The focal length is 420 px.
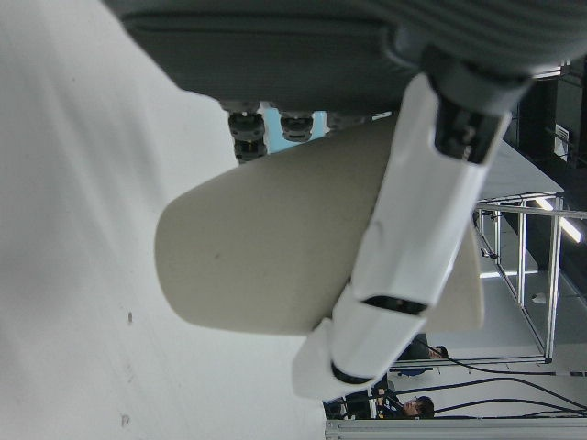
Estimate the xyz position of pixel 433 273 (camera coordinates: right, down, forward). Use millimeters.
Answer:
(27, 11, 83)

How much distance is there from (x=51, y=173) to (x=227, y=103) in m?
0.126

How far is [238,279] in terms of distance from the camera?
0.120 metres

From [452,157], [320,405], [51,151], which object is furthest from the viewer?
[320,405]

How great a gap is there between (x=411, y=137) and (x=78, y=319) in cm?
21.0

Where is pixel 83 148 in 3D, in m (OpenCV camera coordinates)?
(-0.120, -0.039, 0.239)

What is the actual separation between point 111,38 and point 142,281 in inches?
6.33

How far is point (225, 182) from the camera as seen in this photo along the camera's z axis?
0.424 ft

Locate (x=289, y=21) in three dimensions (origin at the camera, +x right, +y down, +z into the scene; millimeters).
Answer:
(-1, -32, 70)

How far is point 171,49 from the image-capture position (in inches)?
3.10

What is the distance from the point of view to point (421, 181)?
76mm

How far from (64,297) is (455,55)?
217 millimetres

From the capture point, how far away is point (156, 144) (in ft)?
1.042

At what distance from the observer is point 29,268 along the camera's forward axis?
0.643 feet

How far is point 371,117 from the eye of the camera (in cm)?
11.9

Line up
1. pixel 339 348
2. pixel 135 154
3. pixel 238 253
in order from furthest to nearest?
pixel 135 154, pixel 238 253, pixel 339 348

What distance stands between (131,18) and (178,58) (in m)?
0.011

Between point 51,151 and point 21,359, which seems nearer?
point 21,359

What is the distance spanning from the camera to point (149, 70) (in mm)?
320

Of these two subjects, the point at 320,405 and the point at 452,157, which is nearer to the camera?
the point at 452,157

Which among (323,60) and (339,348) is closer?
(323,60)

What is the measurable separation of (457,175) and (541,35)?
0.082ft

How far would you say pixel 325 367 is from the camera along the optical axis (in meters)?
0.106
